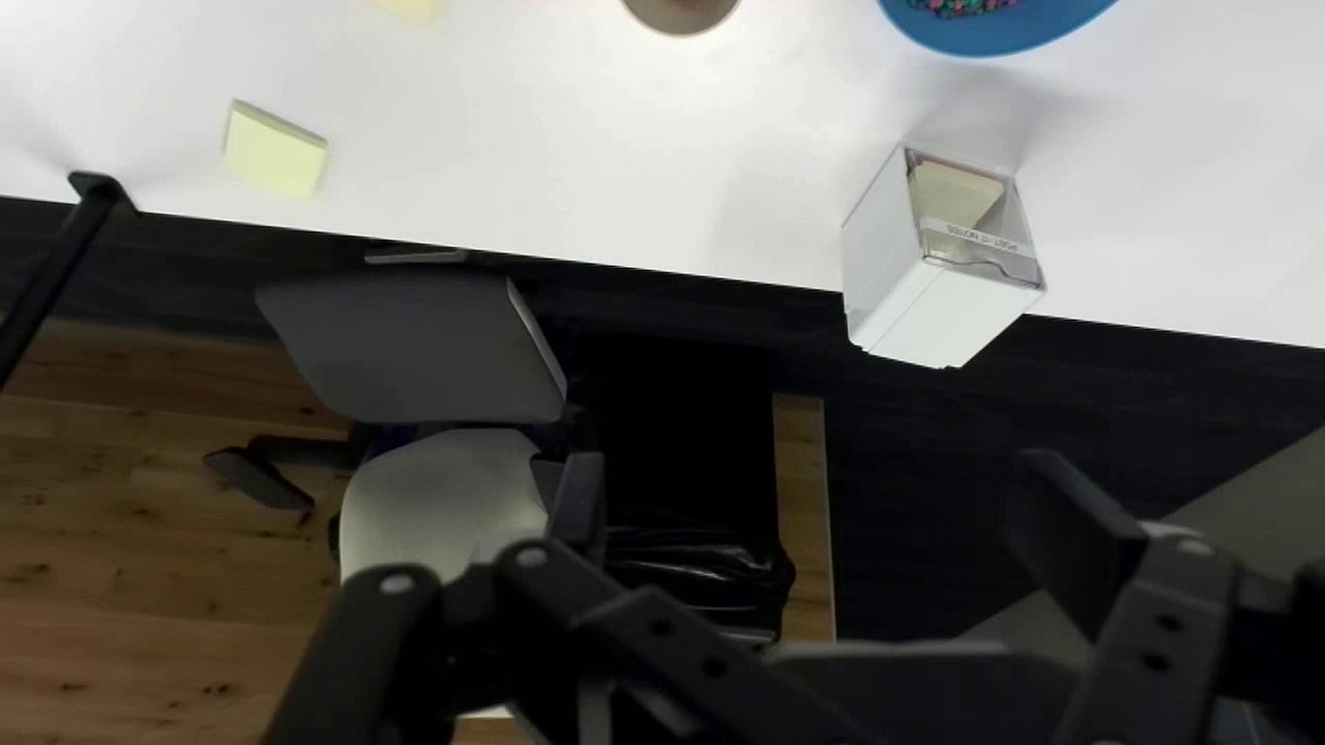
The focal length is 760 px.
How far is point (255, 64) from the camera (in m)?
0.632
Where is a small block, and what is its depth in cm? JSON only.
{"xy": [273, 148], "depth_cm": 69.6}
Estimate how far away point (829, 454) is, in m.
2.631
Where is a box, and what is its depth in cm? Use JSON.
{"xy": [940, 267], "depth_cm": 57.6}
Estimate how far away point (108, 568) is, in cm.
206.3
